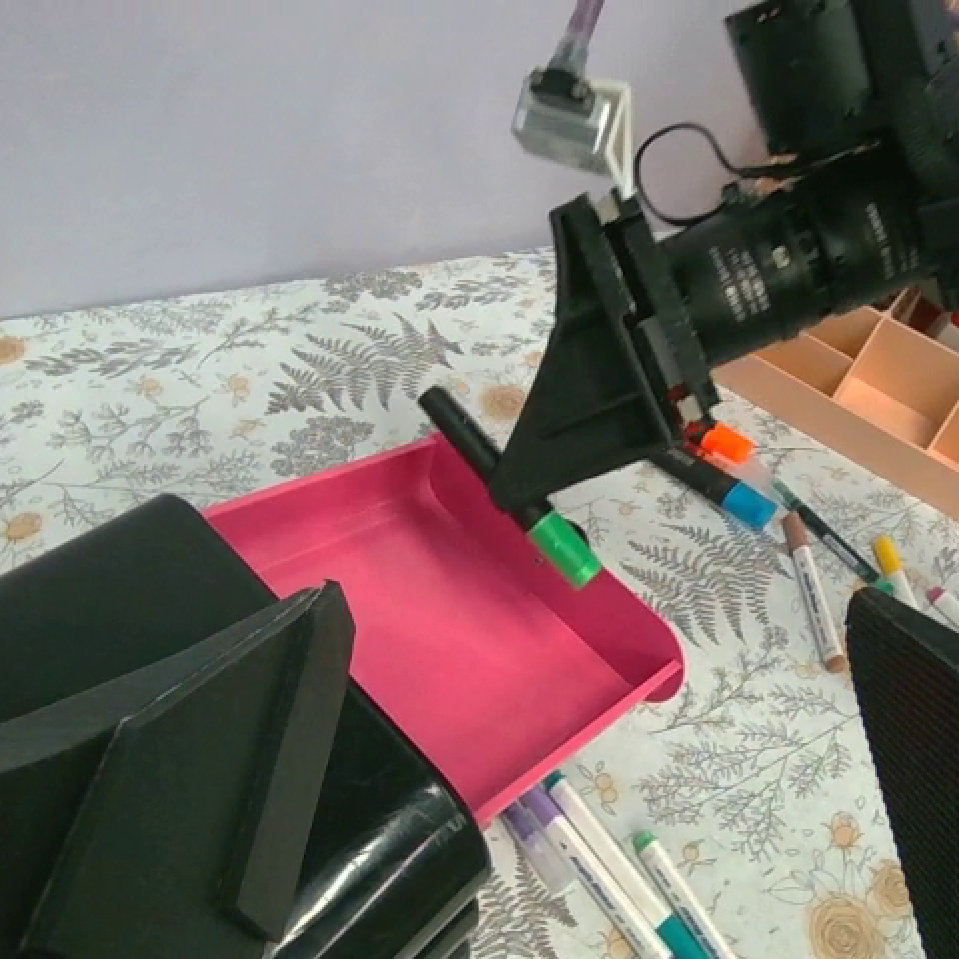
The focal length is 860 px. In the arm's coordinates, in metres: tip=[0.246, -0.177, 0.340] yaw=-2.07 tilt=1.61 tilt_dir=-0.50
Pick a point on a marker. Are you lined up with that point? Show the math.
Marker: pixel (564, 546)
Going straight down, the gripper lands: below the picture
Gap right in the picture ~ 0.017 m
Gap up in the picture ~ 0.147 m
Picture right, in the arm's axes = (cos(yaw), sin(yaw)) = (cos(-2.07), sin(-2.07)) = (-0.479, -0.878)
Picture up, in the arm's axes = (-sin(yaw), cos(yaw)) = (0.878, -0.479)
Move = gap right * picture right + gap up * picture up = 0.017 * (-0.479, -0.878) + 0.147 * (0.878, -0.479) = (0.121, -0.085) m
Target = tip + move = (0.246, -0.177) + (0.121, -0.085) = (0.367, -0.262) m
Length of the move = sqrt(0.121**2 + (-0.085)**2) = 0.148 m
Lined up (within 0.02 m)? 0.148 >= 0.02, so no
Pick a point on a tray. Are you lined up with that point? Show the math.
Tray: pixel (436, 622)
Going straight down, the gripper lands: below the picture
Gap right in the picture ~ -0.034 m
Gap up in the picture ~ 0.129 m
Picture right, in the arm's axes = (cos(yaw), sin(yaw)) = (cos(-2.07), sin(-2.07)) = (-0.479, -0.878)
Picture up, in the arm's axes = (-sin(yaw), cos(yaw)) = (0.878, -0.479)
Move = gap right * picture right + gap up * picture up = -0.034 * (-0.479, -0.878) + 0.129 * (0.878, -0.479) = (0.130, -0.032) m
Target = tip + move = (0.246, -0.177) + (0.130, -0.032) = (0.376, -0.209) m
Length of the move = sqrt(0.130**2 + (-0.032)**2) = 0.134 m
Lined up (within 0.02 m)? 0.134 >= 0.02, so no
